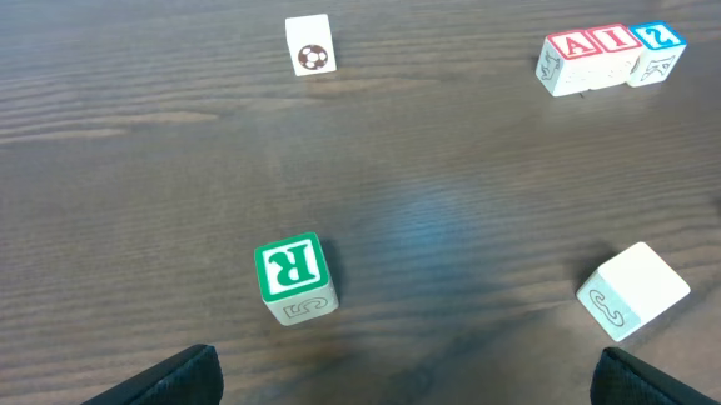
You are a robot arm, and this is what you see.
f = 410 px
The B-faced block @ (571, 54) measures 3.6 centimetres across.
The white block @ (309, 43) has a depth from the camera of 28.2 centimetres.
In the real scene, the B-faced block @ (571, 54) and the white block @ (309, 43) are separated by 17.8 centimetres, point to point.
